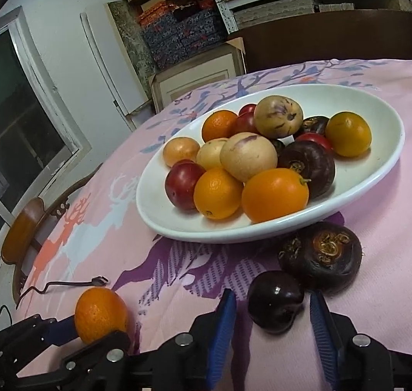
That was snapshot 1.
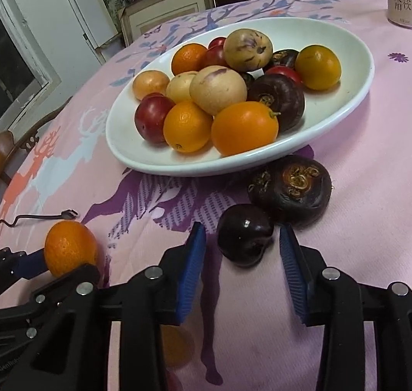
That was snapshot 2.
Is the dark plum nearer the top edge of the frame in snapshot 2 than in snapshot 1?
yes
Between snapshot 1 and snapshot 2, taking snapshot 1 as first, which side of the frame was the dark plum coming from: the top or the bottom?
the bottom
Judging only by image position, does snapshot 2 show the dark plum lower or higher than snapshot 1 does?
higher
